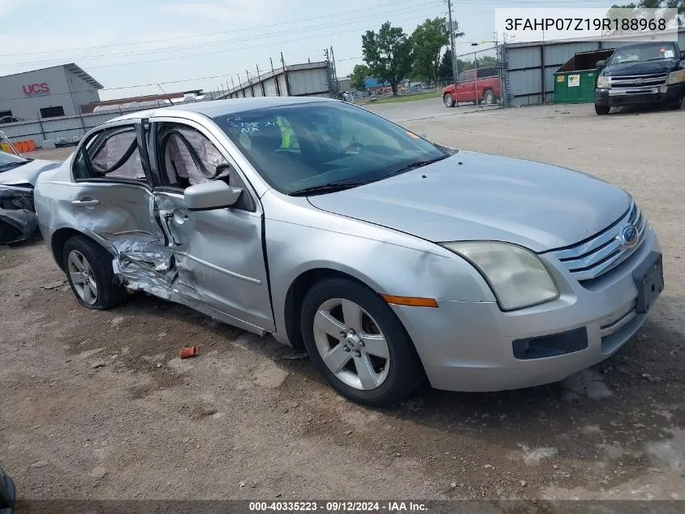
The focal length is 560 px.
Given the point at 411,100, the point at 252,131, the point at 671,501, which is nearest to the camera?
the point at 671,501

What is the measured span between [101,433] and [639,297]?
113 inches

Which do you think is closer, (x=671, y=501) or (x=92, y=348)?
(x=671, y=501)

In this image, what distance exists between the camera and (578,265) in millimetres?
2444

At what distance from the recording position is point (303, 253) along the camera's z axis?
2.85m

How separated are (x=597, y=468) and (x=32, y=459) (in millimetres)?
2758

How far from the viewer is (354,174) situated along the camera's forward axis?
10.8 ft

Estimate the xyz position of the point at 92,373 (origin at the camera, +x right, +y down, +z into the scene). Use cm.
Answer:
(-172, 80, 381)

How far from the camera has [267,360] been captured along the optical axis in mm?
3607

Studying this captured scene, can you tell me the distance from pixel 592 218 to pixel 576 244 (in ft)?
0.95

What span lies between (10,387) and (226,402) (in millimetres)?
1677

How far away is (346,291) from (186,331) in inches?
79.6

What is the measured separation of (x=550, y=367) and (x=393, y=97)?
6355 centimetres

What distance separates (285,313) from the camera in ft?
10.2

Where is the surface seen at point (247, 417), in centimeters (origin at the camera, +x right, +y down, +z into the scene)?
(-52, 87, 302)

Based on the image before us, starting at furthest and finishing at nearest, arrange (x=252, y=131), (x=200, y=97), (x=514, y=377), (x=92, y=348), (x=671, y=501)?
(x=200, y=97), (x=92, y=348), (x=252, y=131), (x=514, y=377), (x=671, y=501)

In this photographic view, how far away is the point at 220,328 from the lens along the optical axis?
422 centimetres

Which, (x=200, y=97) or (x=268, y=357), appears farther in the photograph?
(x=200, y=97)

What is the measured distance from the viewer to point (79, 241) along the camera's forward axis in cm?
467

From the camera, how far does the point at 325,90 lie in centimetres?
1889

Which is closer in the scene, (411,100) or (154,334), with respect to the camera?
(154,334)

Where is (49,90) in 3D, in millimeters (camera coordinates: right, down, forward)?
(-27906, -15872, 52946)

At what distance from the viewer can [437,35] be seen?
71820 millimetres
